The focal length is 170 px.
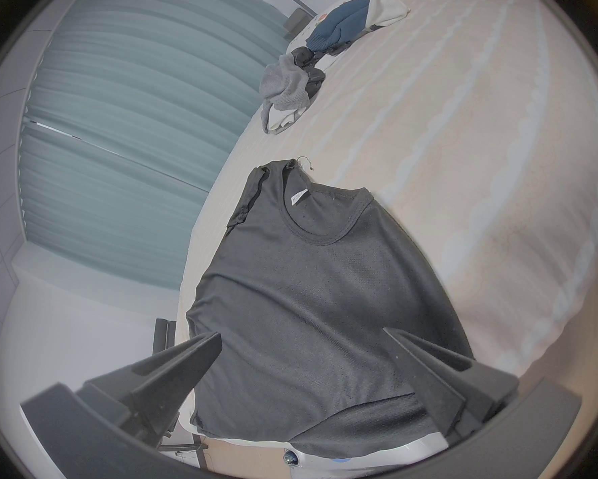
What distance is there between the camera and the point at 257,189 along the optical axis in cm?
36.0

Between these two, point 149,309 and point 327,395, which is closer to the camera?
point 327,395

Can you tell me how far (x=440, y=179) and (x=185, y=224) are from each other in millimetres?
2114

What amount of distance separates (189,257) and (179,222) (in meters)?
0.953

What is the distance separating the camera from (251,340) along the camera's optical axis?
0.217 m

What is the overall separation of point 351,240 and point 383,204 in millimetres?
43

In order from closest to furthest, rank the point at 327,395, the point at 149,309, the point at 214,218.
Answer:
the point at 327,395
the point at 214,218
the point at 149,309

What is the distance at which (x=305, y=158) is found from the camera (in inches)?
10.63

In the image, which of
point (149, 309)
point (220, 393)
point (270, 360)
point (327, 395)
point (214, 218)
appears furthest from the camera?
point (149, 309)

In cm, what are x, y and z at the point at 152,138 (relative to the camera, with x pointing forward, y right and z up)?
(105.9, -122.1, 85.3)

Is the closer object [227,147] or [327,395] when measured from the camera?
[327,395]

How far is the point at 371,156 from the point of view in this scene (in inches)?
6.65

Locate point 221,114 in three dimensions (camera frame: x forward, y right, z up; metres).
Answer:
(1.183, -0.636, 1.033)

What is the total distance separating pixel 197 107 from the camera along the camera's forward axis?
3.505 ft

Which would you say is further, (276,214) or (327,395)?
(276,214)

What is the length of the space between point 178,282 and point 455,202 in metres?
2.905

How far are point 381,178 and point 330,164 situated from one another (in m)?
0.085

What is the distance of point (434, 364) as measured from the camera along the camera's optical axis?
0.152 feet

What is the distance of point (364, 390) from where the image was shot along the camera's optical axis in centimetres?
9.3

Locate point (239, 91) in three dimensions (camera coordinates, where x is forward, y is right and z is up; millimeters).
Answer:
(1119, -474, 1200)

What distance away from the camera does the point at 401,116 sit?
15.0 cm

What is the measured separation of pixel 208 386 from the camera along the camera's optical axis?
0.925 ft

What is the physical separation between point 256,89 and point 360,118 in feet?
4.917
